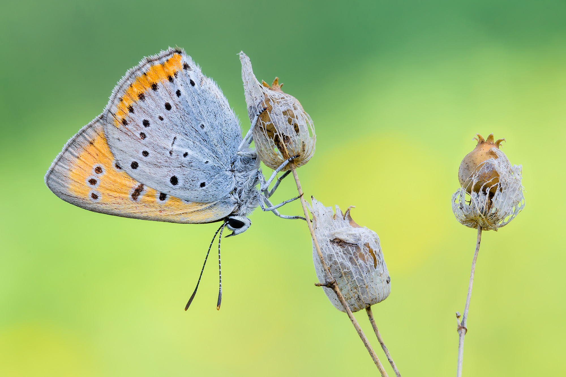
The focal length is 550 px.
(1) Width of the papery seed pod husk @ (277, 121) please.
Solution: 0.5 cm
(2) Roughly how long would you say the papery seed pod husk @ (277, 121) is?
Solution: 1.2 cm
